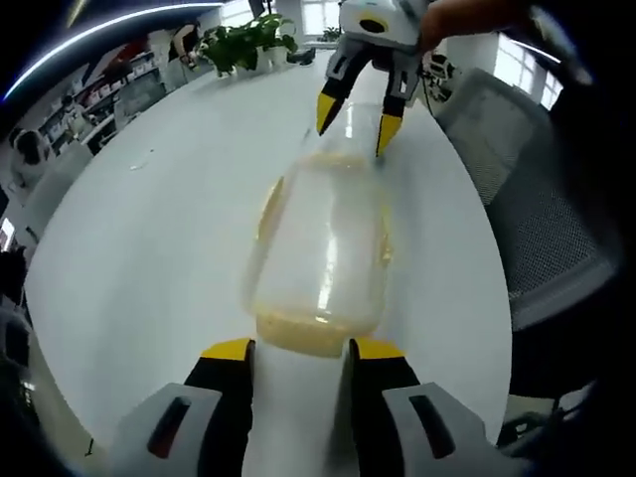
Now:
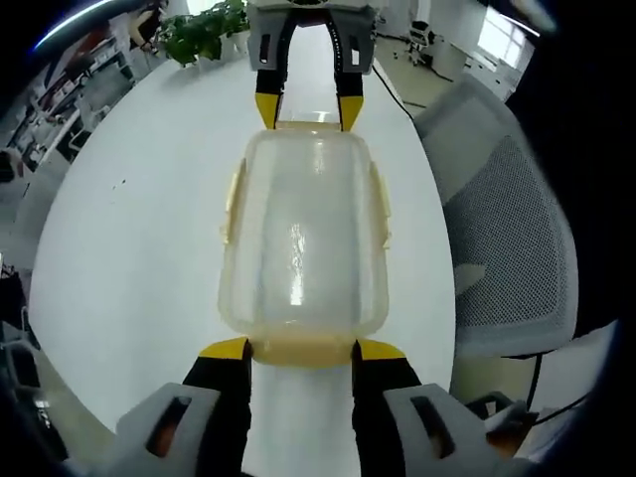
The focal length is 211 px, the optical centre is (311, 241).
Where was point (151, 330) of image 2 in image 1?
[134, 274]
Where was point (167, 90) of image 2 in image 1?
[202, 96]
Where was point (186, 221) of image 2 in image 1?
[205, 173]
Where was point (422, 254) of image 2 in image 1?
[458, 211]
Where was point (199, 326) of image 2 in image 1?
[188, 268]
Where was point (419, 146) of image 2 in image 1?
[441, 133]
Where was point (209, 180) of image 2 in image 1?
[235, 144]
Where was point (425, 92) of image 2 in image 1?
hidden
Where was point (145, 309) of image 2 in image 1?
[136, 253]
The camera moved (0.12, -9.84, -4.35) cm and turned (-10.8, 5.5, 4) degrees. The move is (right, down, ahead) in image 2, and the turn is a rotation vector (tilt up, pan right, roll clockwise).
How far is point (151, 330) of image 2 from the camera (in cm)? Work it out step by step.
Match in image 1: (134, 274)
Lens distortion: too large to triangulate
Depth by eye ≈ 20.2 cm
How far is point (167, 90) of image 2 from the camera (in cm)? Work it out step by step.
Match in image 1: (202, 96)
Lens distortion: too large to triangulate
Depth by eye ≈ 46.2 cm
